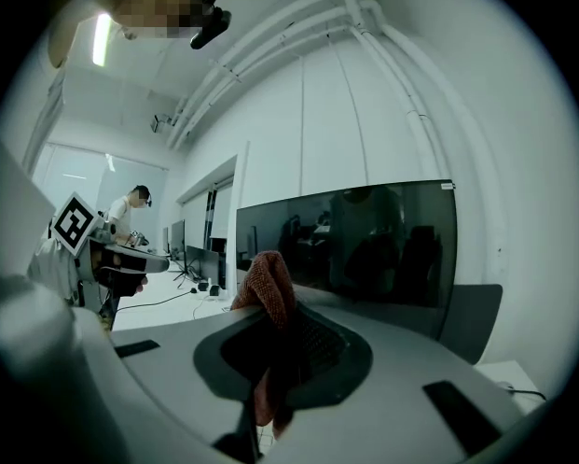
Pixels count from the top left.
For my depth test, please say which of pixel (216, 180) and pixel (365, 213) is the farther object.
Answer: pixel (216, 180)
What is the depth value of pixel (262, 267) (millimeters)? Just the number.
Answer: 94
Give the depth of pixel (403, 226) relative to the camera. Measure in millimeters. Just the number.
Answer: 213
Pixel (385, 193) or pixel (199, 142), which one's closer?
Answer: pixel (385, 193)
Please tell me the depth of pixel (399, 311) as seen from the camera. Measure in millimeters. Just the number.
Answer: 204
